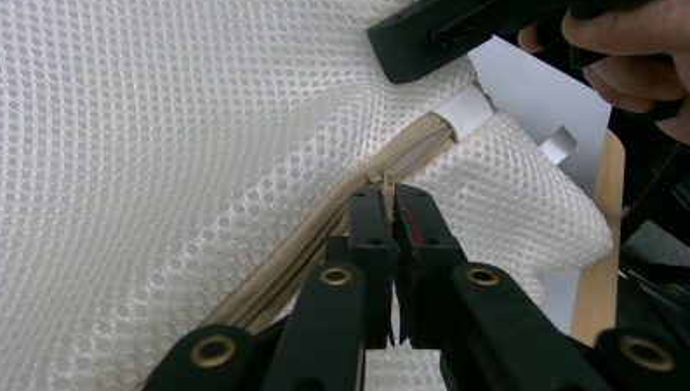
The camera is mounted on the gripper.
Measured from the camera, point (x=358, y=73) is 6.6 inches away.
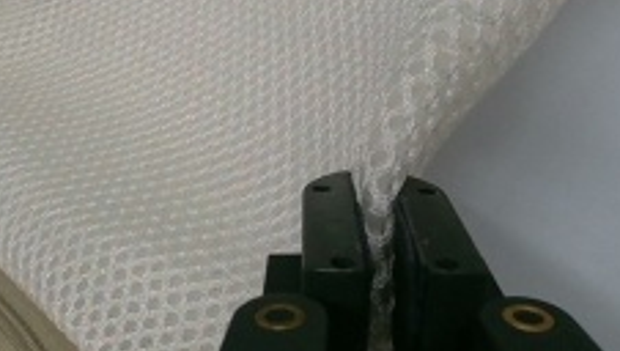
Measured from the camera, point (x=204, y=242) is 5.6 inches away.
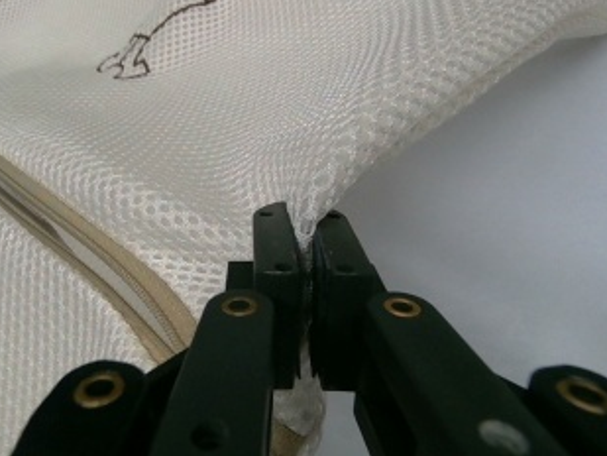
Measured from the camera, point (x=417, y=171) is 7.4 inches away.
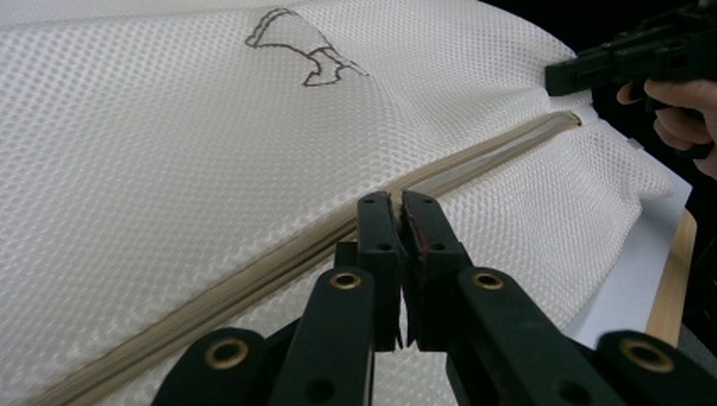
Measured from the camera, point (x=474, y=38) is 11.6 inches away.
